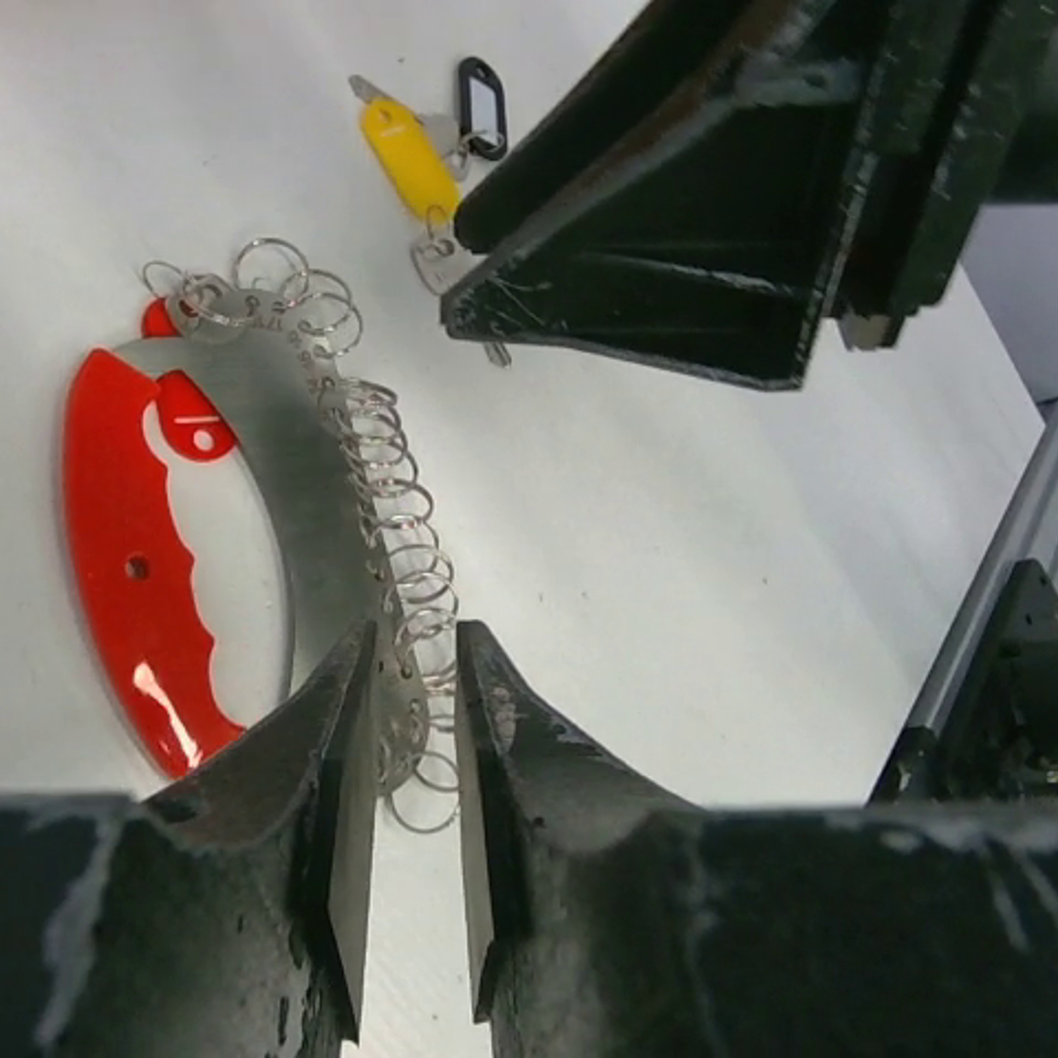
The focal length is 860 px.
1. Give me the depth of the yellow-capped key. Give it in cm. Digits only.
30.4
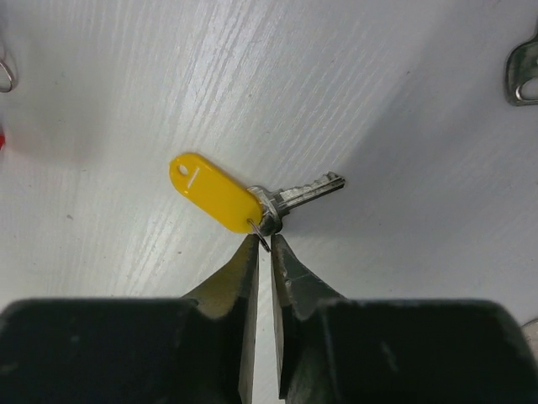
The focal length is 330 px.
2. Give me the depth of the yellow-capped key. Give it in cm. Digits only.
15.1
